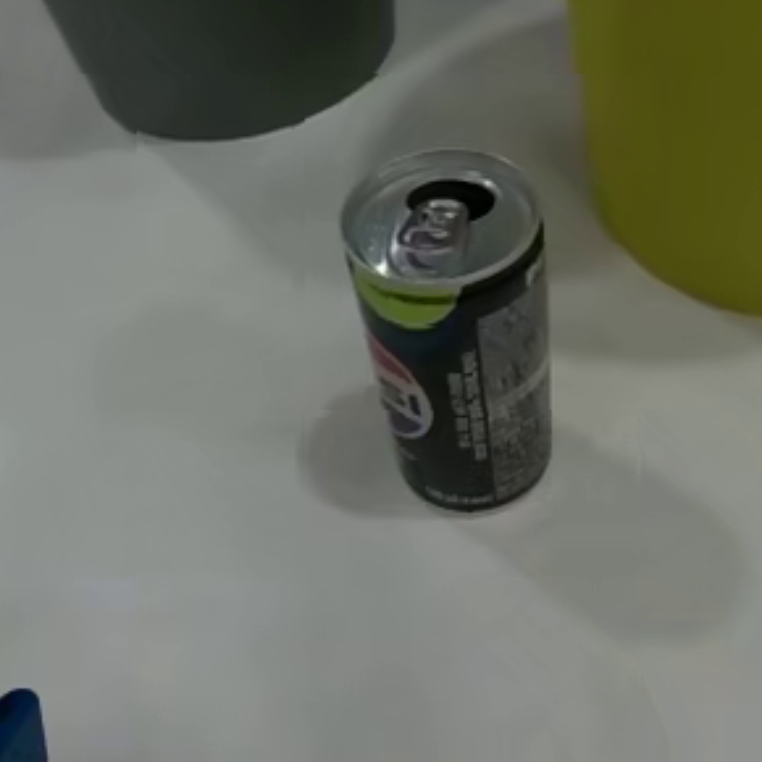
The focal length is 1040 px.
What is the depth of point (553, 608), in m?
0.304
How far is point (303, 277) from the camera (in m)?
0.409
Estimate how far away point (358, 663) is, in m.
0.299
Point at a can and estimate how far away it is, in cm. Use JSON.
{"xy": [453, 335], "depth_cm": 26.2}
